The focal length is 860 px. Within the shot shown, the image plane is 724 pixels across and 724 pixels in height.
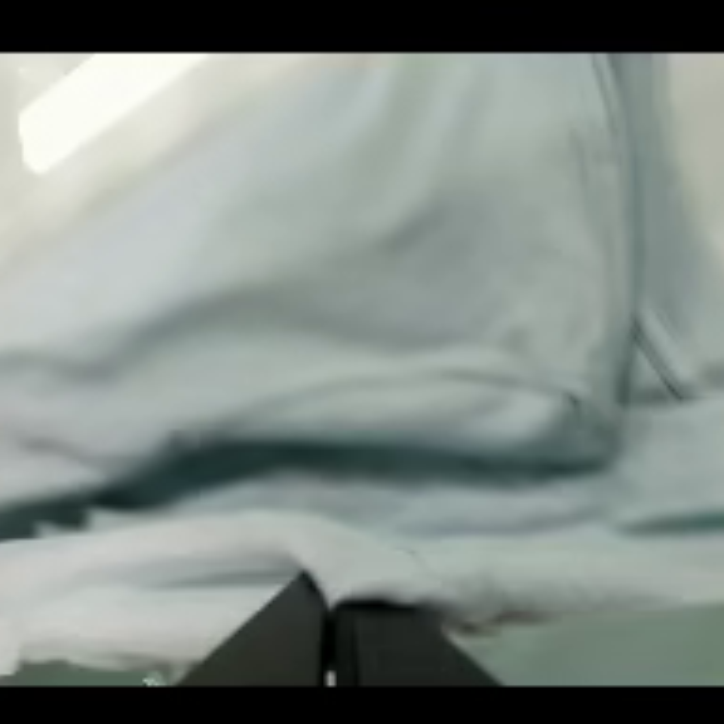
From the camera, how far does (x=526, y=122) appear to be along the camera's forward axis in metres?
0.300

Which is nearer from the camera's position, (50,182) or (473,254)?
(473,254)

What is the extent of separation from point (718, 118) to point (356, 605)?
0.611 feet

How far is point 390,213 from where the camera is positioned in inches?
12.61

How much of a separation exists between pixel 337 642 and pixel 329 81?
0.778 feet

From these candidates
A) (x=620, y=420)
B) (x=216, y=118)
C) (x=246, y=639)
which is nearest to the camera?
(x=246, y=639)

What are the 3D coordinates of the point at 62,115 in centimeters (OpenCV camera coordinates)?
(-15.3, -12.6, 44.5)

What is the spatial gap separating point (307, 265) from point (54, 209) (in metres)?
0.188

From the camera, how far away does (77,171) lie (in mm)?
439

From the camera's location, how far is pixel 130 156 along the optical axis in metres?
0.415

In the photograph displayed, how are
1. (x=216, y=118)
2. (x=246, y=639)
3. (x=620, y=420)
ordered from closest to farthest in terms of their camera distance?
(x=246, y=639) < (x=620, y=420) < (x=216, y=118)

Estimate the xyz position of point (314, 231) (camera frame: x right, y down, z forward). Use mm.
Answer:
(-18, -49, 330)

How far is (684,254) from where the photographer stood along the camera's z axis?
27.1cm

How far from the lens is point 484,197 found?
308 millimetres

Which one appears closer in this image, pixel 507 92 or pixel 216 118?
pixel 507 92

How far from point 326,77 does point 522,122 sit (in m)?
0.086

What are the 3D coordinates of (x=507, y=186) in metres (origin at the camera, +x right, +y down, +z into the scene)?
(0.050, -0.060, 0.304)

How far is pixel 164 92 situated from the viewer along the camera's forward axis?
0.401m

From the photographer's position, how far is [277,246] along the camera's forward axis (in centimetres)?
33.5

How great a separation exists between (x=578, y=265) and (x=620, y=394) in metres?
0.044

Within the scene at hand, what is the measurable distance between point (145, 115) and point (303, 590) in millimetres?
301

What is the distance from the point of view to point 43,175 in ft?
1.494

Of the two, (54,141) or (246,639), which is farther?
(54,141)
